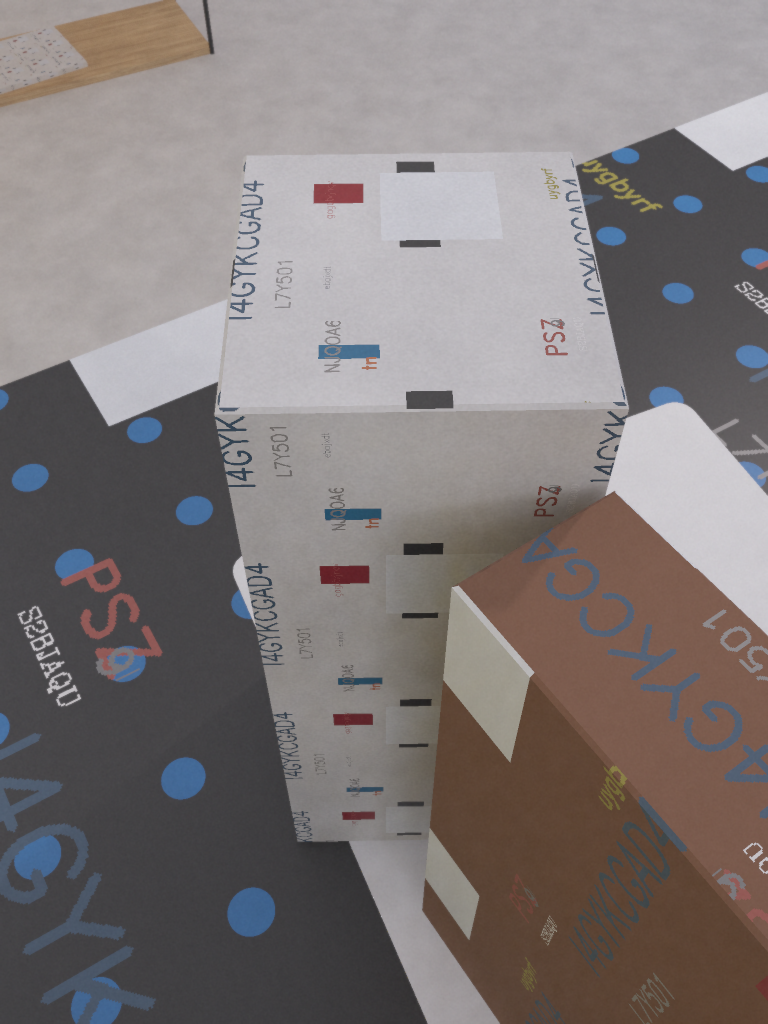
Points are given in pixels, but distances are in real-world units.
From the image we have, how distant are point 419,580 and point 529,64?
2.036 metres

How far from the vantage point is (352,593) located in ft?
0.689

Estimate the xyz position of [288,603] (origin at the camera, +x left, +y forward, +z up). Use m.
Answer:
(0.020, 0.213, -0.019)

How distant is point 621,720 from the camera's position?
154 millimetres

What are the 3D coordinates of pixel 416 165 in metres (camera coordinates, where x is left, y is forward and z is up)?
(-0.007, 0.207, 0.070)

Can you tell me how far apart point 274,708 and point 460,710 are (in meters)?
0.070

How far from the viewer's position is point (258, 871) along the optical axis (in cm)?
31.9

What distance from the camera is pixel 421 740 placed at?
26.6 cm

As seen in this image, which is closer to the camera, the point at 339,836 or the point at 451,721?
the point at 451,721

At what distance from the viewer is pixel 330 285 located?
0.607 ft

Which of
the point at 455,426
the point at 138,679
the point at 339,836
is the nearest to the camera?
the point at 455,426

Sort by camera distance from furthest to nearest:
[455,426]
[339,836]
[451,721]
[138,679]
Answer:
1. [138,679]
2. [339,836]
3. [451,721]
4. [455,426]

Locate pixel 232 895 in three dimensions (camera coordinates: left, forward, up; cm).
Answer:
(4.6, 31.5, -11.8)

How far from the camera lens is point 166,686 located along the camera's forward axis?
0.358m

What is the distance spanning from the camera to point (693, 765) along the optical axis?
0.150 metres

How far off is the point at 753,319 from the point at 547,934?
0.341 meters

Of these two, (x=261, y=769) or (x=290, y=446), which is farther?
(x=261, y=769)

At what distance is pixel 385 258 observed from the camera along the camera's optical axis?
0.622 ft

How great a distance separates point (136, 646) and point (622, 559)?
23.8 cm

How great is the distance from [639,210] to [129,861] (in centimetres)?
39.1

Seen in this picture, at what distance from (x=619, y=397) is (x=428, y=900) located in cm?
18.5

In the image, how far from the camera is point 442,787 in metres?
0.229

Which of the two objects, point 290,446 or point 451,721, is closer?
point 290,446
